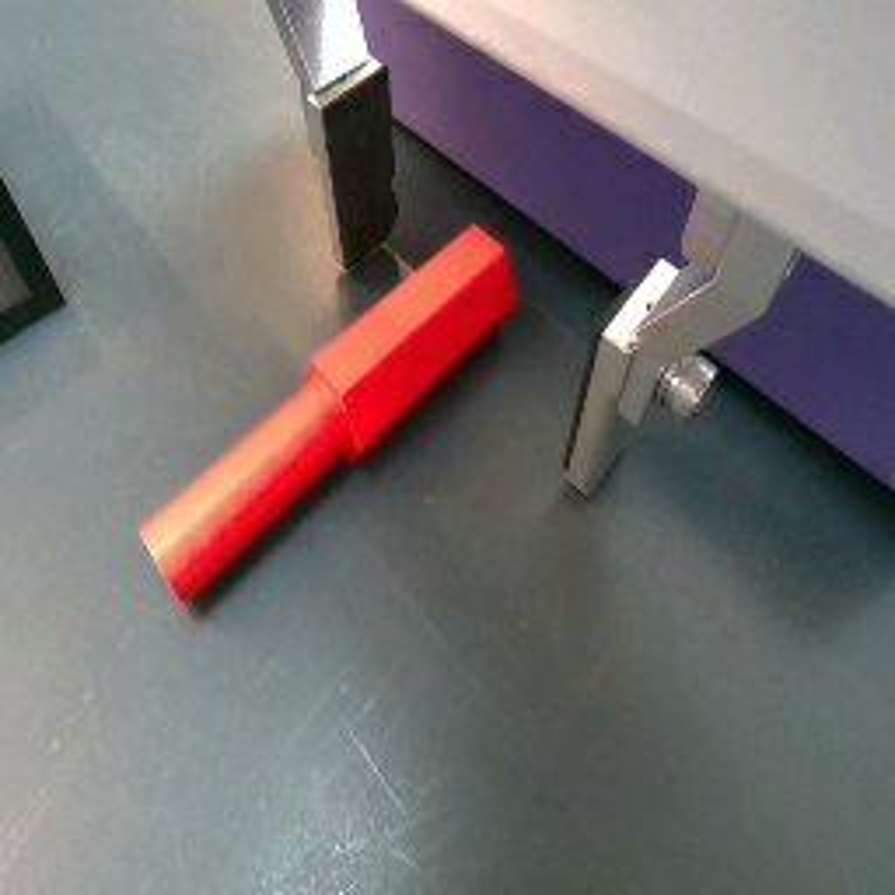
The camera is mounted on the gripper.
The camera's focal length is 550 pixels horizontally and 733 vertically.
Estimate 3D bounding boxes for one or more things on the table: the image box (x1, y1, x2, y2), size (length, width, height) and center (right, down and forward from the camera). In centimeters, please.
red plastic peg: [140, 227, 517, 605], [9.7, 1.8, 2.0], [-2.2, -0.7, 13.0] cm

